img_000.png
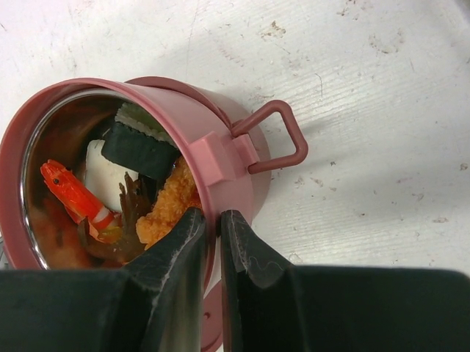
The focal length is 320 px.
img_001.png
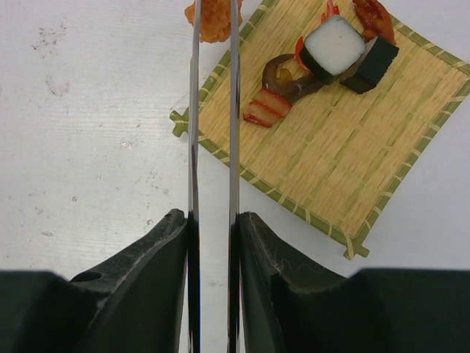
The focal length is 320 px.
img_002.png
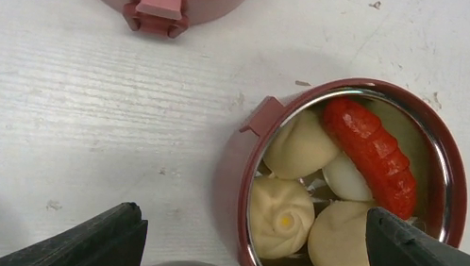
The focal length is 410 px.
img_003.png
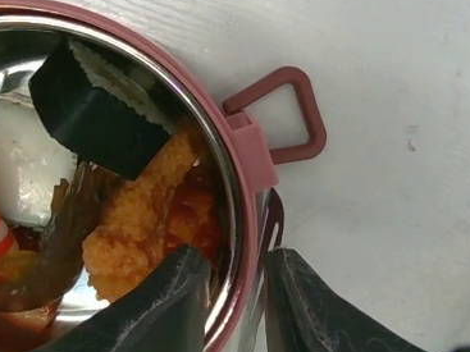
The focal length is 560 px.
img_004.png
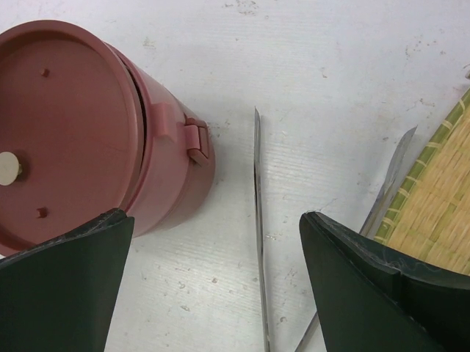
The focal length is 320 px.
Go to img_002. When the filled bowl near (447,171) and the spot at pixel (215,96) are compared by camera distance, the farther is the spot at pixel (215,96).
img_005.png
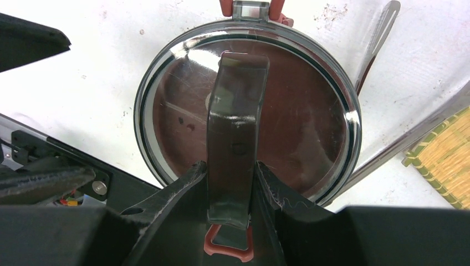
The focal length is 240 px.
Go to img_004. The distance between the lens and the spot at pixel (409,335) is 0.067 meters.
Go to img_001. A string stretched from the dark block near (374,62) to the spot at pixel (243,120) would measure 0.123 meters.
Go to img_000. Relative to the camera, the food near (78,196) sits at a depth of 0.184 meters.
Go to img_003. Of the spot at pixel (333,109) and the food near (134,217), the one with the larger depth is the spot at pixel (333,109).
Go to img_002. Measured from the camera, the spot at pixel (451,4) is 0.351 meters away.
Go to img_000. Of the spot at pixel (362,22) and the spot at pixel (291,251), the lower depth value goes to the spot at pixel (362,22).
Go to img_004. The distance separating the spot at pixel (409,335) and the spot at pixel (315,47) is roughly 0.317 meters.
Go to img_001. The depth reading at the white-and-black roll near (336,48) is 0.267 meters.
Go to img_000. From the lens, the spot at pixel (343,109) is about 0.271 meters away.
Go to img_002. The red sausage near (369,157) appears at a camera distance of 0.234 meters.
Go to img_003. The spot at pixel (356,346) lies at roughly 0.079 meters from the camera.
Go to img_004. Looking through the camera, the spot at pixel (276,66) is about 0.340 meters away.
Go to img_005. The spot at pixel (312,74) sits 0.124 meters from the camera.
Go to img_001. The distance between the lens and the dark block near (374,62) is 0.277 meters.
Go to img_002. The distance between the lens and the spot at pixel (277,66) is 0.310 meters.
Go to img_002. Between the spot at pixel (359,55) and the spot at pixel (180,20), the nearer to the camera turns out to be the spot at pixel (180,20).
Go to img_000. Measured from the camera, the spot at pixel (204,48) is 0.307 meters away.
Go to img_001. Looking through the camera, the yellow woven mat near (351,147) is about 0.320 meters away.
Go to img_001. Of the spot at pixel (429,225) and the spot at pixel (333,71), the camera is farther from the spot at pixel (429,225).
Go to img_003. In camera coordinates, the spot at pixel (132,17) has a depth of 0.222 meters.
